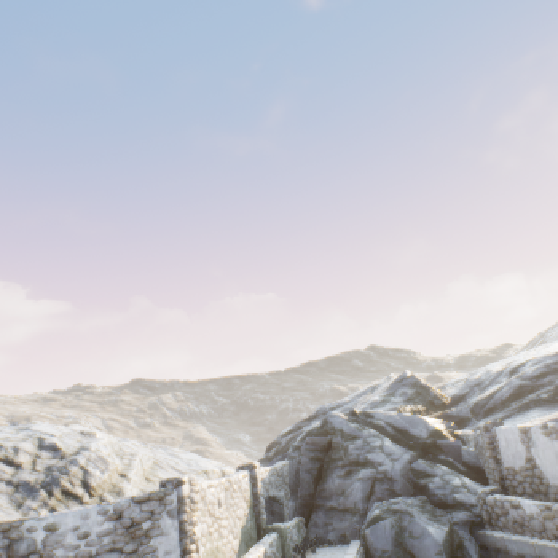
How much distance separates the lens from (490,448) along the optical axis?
17786mm

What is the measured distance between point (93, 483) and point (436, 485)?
1237 cm

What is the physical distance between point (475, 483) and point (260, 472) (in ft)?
25.8

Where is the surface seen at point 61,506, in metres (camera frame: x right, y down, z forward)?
(-7.10, 7.53, 17.82)

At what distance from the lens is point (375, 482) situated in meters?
19.2

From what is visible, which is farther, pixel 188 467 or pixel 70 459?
pixel 188 467

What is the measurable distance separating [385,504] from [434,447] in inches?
144

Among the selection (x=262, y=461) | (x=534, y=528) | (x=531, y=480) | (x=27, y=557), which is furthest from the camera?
(x=262, y=461)

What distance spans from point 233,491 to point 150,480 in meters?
8.20

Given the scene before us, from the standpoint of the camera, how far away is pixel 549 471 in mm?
15246

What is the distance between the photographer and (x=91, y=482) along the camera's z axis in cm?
1934

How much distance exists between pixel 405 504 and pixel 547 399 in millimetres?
12283

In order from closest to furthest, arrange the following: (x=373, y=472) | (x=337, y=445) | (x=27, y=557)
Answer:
(x=27, y=557)
(x=373, y=472)
(x=337, y=445)

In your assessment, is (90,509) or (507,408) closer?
(90,509)

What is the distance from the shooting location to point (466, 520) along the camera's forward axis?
1728 cm

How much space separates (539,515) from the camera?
1449cm

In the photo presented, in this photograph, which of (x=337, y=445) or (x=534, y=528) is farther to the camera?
(x=337, y=445)

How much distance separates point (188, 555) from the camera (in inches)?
493

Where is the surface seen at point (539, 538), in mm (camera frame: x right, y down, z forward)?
(7472, 7395, 14546)

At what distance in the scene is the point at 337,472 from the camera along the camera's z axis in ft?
68.7

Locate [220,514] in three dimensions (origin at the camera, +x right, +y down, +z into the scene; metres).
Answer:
(-1.59, 6.77, 15.21)

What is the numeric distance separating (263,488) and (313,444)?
3281mm

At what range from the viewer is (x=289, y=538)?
1856 centimetres
